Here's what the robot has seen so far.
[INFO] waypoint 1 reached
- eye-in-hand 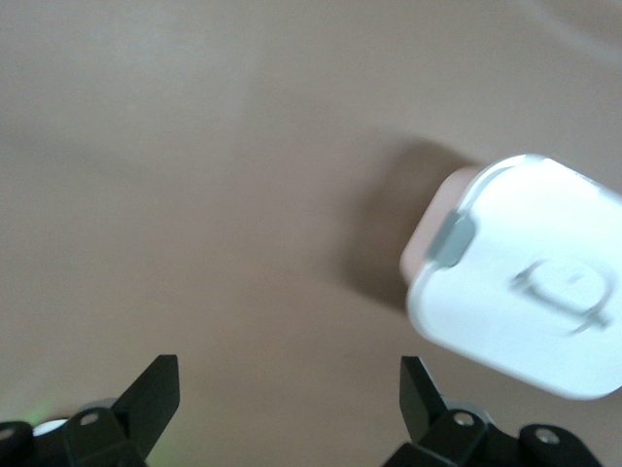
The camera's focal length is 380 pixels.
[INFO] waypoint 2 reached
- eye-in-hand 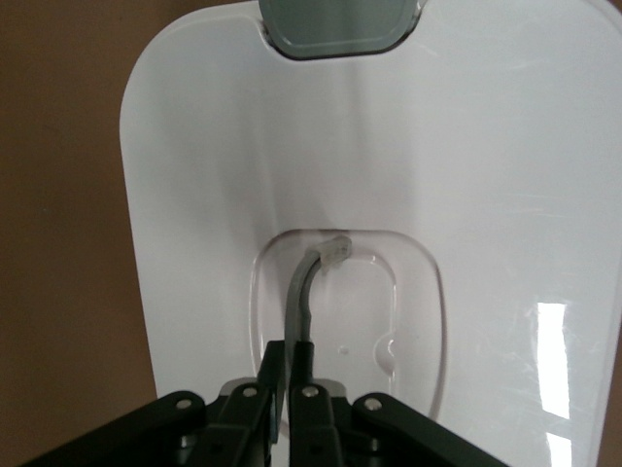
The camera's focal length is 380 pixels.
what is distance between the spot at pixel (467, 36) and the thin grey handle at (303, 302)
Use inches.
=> 6.6 inches
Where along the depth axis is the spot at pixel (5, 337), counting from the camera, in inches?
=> 15.4 inches
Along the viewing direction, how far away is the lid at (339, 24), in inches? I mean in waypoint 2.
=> 8.4 inches
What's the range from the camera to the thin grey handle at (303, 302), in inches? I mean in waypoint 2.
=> 7.5 inches
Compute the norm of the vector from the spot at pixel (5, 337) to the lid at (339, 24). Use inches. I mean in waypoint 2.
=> 17.4 inches
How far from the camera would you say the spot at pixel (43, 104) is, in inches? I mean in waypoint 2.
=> 12.7 inches
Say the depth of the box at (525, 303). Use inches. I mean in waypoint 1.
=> 14.6 inches
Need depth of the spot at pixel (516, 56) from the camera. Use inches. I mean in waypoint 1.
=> 17.9 inches
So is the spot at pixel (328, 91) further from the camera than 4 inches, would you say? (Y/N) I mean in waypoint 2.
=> Y
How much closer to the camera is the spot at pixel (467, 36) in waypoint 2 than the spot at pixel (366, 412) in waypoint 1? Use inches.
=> 15.3 inches
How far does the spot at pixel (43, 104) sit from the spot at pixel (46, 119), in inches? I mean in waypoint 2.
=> 0.5 inches
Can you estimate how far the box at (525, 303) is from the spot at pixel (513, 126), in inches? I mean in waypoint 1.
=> 9.1 inches
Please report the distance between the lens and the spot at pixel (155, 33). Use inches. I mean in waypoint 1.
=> 17.3 inches
